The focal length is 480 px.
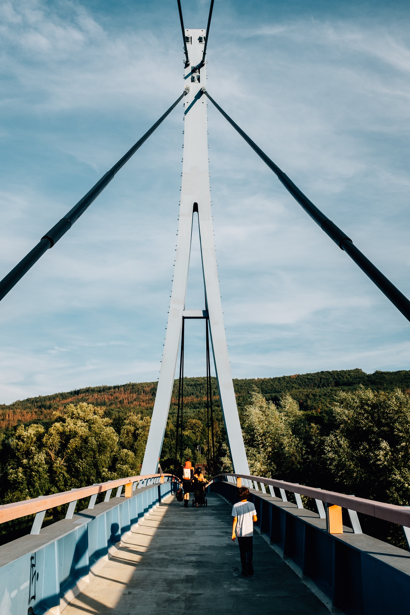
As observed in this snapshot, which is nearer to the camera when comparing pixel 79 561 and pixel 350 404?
pixel 79 561

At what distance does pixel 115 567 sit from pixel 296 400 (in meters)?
68.0

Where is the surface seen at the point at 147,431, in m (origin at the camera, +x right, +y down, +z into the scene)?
(-7.84, 16.87, 65.98)

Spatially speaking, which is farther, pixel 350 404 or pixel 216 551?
pixel 350 404

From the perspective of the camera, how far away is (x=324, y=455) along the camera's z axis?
28007 millimetres

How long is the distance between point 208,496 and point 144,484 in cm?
985

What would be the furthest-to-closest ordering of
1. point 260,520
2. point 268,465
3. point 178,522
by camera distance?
1. point 268,465
2. point 178,522
3. point 260,520

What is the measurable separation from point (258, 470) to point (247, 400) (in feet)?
109

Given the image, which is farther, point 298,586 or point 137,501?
point 137,501

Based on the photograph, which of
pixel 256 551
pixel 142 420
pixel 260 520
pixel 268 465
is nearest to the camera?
pixel 256 551

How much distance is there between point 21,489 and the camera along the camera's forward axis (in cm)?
5167

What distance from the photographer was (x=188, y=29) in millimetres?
18459

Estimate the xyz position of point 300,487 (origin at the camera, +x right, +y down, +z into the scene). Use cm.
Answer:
(103, 193, 520)

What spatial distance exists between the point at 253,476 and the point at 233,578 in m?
4.05

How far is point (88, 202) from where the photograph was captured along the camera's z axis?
4.64 metres

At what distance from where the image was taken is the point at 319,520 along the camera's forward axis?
482 cm

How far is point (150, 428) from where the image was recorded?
52.9ft

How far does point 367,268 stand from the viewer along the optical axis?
3424 millimetres

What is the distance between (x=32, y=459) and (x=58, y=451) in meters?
2.80

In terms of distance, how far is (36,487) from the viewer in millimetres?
51884

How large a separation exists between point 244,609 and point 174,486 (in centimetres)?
2201

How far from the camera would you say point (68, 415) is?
56366 mm

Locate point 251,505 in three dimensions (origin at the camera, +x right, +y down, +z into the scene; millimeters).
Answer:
(544, 2323, 5674)
